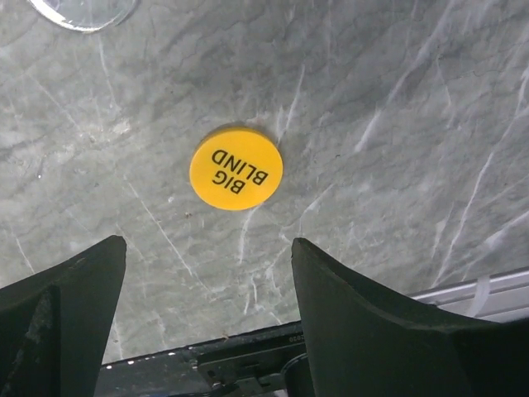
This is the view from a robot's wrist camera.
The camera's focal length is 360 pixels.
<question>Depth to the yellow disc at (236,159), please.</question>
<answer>approximately 18.9 cm</answer>
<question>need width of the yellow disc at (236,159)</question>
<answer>approximately 5.0 cm</answer>
